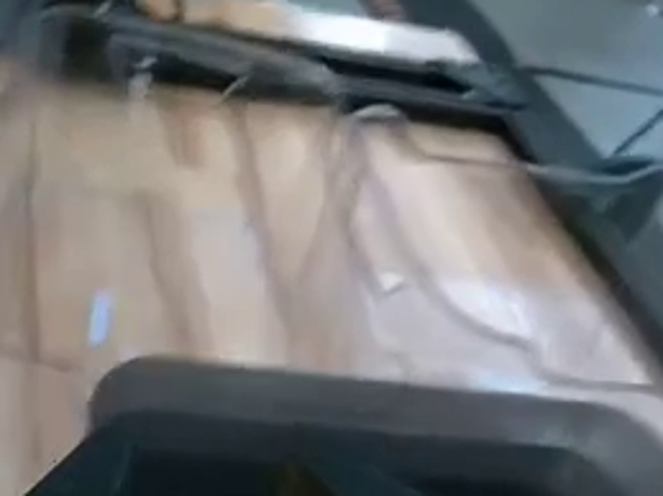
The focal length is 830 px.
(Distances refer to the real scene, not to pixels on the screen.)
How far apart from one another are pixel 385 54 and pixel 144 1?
0.218 metres

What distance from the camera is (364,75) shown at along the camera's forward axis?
28.81 inches

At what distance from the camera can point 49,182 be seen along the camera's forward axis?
0.489 metres

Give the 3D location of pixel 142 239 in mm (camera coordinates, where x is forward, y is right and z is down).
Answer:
(477, -111, -6)

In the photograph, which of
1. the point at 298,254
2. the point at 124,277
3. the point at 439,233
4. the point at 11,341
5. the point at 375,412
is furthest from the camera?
the point at 439,233

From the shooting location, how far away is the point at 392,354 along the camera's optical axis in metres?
0.480

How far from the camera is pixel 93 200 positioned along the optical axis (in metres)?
0.489

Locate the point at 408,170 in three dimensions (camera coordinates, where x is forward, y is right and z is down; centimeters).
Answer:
(65.1, 5.2, -5.7)

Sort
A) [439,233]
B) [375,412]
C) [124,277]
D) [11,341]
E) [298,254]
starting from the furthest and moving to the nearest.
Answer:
1. [439,233]
2. [298,254]
3. [124,277]
4. [11,341]
5. [375,412]

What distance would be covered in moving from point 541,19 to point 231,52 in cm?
324.2

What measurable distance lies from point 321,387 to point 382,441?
34 mm

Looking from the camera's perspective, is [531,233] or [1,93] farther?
[531,233]

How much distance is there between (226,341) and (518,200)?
1.037 ft

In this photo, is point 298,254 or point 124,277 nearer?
point 124,277

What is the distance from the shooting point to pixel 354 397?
0.283 metres

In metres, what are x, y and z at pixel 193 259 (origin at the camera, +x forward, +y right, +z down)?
(0.481, -0.081, 0.007)

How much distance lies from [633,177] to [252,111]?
286 millimetres

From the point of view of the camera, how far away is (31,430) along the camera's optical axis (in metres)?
0.344

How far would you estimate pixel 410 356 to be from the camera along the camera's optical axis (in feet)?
1.593

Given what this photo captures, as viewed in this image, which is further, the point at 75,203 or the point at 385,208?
the point at 385,208

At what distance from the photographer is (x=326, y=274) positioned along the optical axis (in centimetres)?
51.4

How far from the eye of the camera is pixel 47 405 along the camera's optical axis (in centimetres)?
35.8

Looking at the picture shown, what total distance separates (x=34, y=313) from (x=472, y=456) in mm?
222
